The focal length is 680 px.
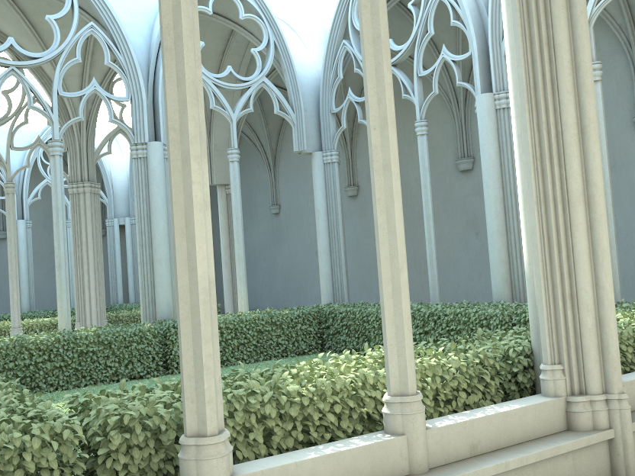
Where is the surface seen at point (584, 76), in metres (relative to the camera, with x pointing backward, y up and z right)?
(-4.81, 1.13, 1.87)

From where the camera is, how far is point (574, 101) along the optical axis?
4832mm

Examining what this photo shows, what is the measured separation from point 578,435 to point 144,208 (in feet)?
29.4

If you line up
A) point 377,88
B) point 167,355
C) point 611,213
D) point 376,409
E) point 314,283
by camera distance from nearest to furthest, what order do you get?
point 377,88 → point 376,409 → point 611,213 → point 167,355 → point 314,283

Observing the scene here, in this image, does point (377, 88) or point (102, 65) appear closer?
point (377, 88)

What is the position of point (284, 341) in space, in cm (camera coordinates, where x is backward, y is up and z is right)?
(-1205, -184, -59)

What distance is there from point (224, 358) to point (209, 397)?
27.1 feet

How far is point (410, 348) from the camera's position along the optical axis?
399 cm

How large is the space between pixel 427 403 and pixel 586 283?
55.2 inches

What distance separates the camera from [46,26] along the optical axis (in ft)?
47.4

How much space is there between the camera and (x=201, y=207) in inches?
131

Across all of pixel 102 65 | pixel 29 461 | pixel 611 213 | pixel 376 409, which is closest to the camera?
pixel 29 461

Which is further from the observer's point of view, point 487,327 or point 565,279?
point 487,327

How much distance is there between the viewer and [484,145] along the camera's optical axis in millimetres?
10241

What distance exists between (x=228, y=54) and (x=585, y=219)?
13452 mm

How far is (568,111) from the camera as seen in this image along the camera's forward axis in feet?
15.8

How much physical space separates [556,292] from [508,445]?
1126 mm

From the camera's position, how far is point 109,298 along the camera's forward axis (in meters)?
28.6

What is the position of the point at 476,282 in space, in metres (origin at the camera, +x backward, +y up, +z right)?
(-16.45, -1.08, 3.83)

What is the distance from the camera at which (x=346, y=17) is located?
44.6 feet

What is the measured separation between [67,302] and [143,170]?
2631mm

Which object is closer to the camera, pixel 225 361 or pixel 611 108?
pixel 225 361

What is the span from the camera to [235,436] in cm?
380
